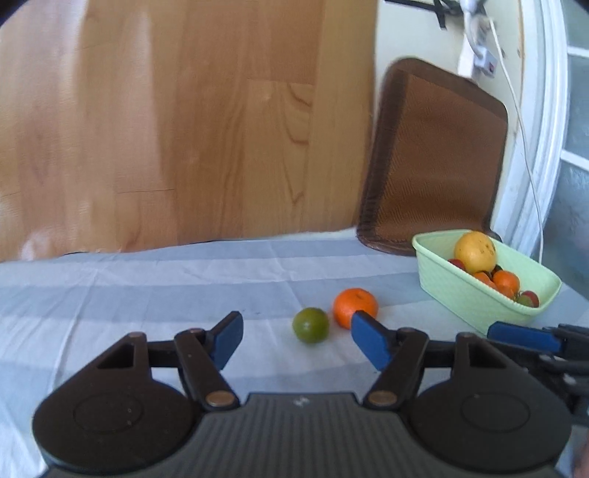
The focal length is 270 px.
- distance from camera to the striped cloth at (110,294): 22.5 centimetres.
- range the striped cloth at (110,294) to the spot at pixel (392,279): 31.0 centimetres.
- the spot at pixel (119,98) distance from the spot at pixel (269,467): 38.3 centimetres.
- 3D distance between the spot at pixel (192,231) and the spot at pixel (364,249): 24.6 centimetres.
